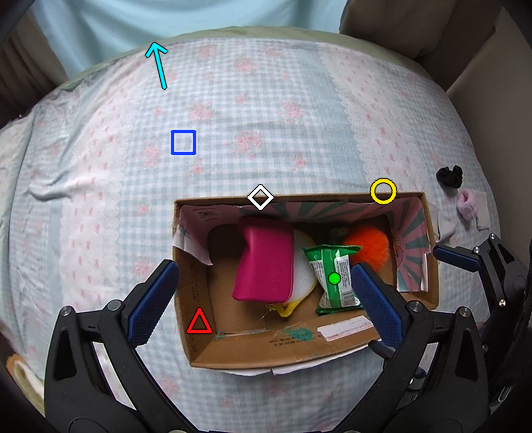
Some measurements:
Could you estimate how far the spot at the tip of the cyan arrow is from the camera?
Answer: 39 centimetres
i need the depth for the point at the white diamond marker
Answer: 20 centimetres
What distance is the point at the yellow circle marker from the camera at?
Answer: 32 centimetres
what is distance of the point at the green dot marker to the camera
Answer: 23 centimetres
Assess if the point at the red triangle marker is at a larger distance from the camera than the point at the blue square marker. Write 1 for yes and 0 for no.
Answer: 0
